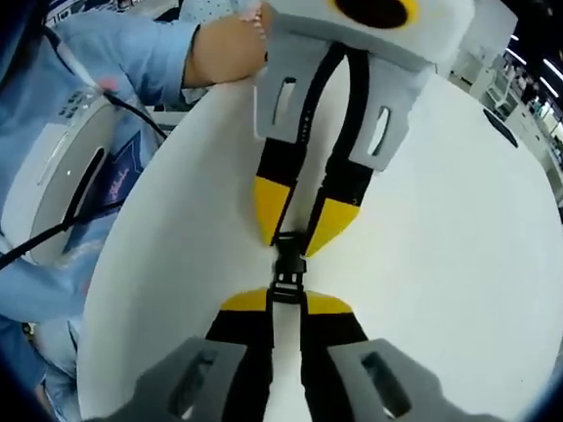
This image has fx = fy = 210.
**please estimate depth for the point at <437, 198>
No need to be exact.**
roughly 17 centimeters

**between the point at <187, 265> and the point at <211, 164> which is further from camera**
the point at <211, 164>

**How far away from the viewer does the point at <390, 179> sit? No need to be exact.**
roughly 17 centimeters

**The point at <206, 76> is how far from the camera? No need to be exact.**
roughly 21 centimeters

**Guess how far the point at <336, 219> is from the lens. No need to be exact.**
roughly 11 centimeters

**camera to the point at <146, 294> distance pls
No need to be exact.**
roughly 12 centimeters

